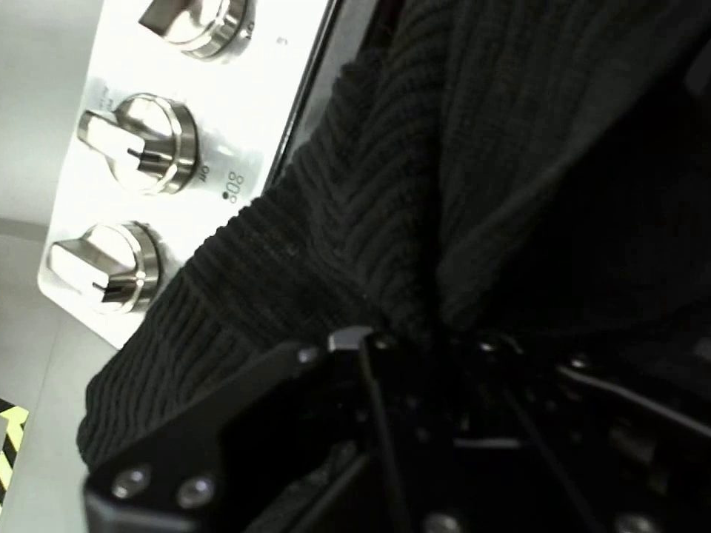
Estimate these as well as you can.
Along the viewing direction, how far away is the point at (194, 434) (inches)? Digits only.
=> 3.6
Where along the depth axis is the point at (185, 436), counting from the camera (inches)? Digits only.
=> 3.6
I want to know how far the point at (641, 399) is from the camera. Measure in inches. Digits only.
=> 4.4
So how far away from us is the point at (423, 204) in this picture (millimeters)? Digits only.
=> 149
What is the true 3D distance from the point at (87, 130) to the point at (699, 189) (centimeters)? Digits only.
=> 24.3
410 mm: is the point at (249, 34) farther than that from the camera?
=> no
